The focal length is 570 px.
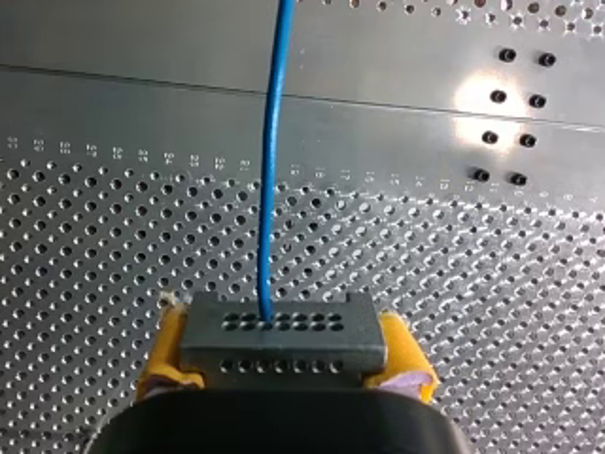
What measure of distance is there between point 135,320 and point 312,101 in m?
0.236

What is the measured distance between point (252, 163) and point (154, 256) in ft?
0.369

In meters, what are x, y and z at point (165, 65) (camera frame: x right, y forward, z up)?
(-0.102, 0.423, 0.120)

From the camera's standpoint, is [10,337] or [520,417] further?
[520,417]

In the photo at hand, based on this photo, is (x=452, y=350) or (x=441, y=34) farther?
(x=452, y=350)

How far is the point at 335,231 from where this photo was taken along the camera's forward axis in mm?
470

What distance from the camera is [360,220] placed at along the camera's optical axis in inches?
18.31

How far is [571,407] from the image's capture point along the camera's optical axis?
0.526 m

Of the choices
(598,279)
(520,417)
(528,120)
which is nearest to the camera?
(528,120)

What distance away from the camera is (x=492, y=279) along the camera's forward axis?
486mm

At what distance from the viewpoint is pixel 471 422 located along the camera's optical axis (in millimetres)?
525

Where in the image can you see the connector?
(282, 333)

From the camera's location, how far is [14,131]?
43.0 centimetres

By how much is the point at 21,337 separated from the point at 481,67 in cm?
43.4

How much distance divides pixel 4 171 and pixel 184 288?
0.550 feet

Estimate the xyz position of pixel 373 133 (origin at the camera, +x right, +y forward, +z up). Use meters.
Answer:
(0.055, 0.446, 0.072)

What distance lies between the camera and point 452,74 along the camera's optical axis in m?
0.437

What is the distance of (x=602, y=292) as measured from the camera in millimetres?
494
